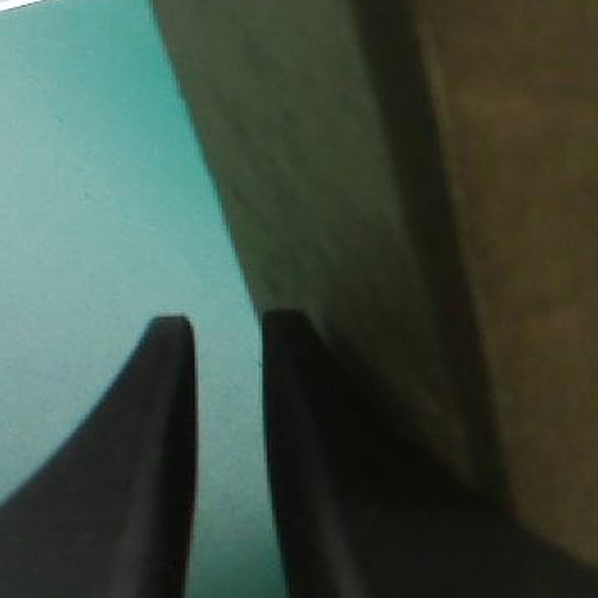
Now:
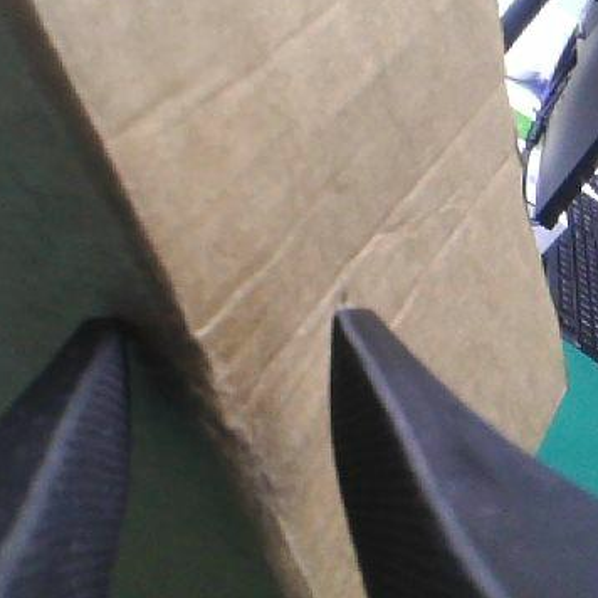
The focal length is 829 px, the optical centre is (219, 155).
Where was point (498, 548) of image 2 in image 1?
on the gripper
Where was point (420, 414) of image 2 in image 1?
on the gripper
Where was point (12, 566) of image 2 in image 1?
on the gripper
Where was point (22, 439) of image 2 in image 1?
on the gripper
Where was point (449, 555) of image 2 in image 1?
on the gripper
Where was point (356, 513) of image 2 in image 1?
on the gripper
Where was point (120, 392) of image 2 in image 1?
on the gripper
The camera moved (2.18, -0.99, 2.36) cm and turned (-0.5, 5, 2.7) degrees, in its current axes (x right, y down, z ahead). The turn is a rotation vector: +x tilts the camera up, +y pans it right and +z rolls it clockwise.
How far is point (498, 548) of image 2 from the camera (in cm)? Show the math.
Match in image 1: it moves with the camera, so can't triangulate
Depth by eye ~ 6.3 cm
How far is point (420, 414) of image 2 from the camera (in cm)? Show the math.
Match in image 1: it moves with the camera, so can't triangulate
Depth by eye ~ 8.7 cm
